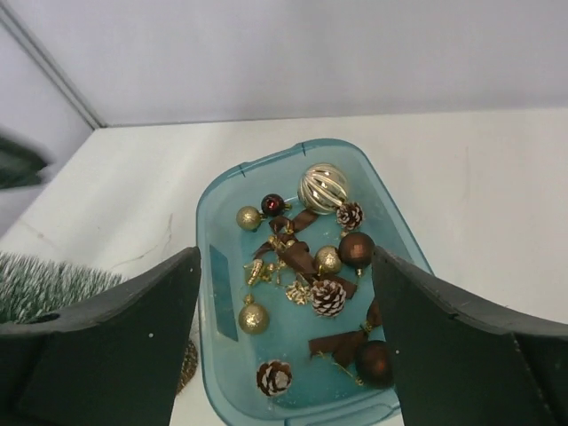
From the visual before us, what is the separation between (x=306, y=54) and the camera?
0.610m

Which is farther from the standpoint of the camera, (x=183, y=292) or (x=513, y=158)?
(x=513, y=158)

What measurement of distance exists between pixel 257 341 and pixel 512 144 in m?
0.467

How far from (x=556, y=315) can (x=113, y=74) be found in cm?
90.8

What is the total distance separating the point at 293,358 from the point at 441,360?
357 mm

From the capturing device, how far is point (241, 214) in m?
0.531

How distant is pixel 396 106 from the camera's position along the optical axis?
63.9cm

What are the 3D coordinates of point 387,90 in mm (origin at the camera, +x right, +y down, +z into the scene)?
(178, -224, 620)

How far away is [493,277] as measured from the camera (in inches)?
15.97

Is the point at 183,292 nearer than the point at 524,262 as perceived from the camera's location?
Yes

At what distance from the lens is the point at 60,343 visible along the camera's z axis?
5.8cm

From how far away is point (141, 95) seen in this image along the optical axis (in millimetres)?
814

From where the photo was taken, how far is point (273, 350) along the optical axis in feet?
1.383

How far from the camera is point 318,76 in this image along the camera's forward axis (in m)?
0.639

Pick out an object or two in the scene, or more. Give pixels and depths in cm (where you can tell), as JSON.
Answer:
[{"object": "tree", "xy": [44, 284]}, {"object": "pine cone", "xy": [328, 297], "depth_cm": 40.0}, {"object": "tray", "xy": [207, 205], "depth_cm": 50.2}]

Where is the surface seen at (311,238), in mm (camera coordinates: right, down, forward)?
(35, 34, 508)

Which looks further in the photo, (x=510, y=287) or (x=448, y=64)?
(x=448, y=64)

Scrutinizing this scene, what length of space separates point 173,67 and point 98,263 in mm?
420
